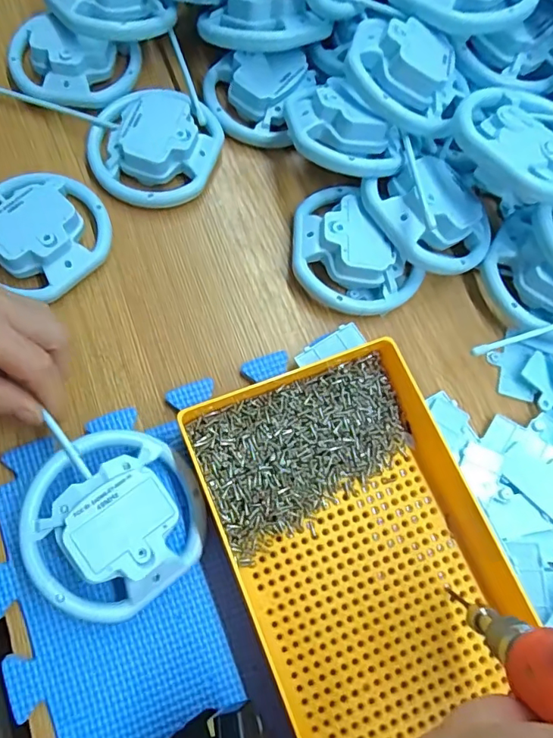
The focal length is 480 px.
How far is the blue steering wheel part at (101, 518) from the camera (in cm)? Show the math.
Opposite edges: (108, 430), (108, 625)
Actual size ≈ 11.1 cm
Size in the image = 625 − 430 = 195 px
Distance = focal length × actual size ÷ size in the image = 480 × 11.1 ÷ 195 = 27.3 cm
